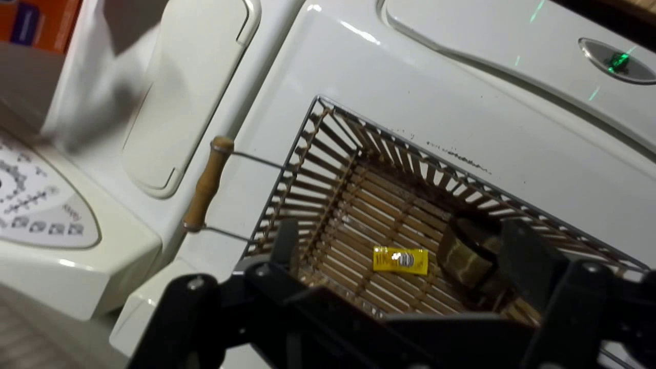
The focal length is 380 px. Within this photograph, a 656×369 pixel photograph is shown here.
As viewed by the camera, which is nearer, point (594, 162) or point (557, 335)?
point (557, 335)

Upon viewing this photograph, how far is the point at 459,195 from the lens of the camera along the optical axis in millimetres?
399

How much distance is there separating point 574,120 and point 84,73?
711 mm

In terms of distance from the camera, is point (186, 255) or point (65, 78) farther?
point (65, 78)

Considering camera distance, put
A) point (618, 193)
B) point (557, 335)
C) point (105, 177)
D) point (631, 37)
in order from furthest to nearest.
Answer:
point (105, 177), point (631, 37), point (618, 193), point (557, 335)

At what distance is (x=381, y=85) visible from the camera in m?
0.470

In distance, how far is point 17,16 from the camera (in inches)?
21.77

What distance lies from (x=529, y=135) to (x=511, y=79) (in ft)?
0.235

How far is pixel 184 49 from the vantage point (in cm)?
52.8

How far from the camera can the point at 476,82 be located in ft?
1.472

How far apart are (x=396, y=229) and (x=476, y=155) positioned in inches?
5.13

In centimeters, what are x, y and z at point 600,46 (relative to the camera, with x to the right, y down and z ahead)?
(32.0, -16.7, 44.6)

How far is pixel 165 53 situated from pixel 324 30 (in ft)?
0.774

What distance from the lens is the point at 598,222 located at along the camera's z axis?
1.395 feet

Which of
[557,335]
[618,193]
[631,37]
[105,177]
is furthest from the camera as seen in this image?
[105,177]

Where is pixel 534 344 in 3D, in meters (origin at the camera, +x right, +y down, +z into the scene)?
(0.041, 0.032, 0.076)

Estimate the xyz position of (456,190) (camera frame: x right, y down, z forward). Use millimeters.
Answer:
(141, 5, 419)

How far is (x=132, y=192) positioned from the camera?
58.3 cm

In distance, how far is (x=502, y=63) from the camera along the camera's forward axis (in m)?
0.447

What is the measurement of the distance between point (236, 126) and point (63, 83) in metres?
0.333

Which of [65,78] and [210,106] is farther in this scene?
[65,78]

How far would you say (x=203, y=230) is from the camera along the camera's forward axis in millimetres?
549

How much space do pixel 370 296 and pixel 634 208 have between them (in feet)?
1.037
